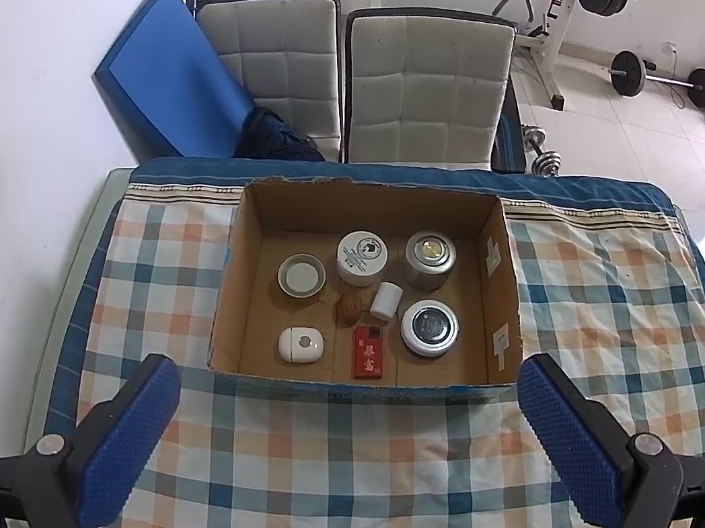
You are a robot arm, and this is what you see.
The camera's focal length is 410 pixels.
Input: Would the open cardboard box located at x=499, y=318 be right of centre in a horizontally flipped copy of this image?
Output: no
Input: Should someone behind the camera, looking the same way, grab the open cardboard box located at x=499, y=318 with their right or left hand if they want to reach across their body?
Output: left
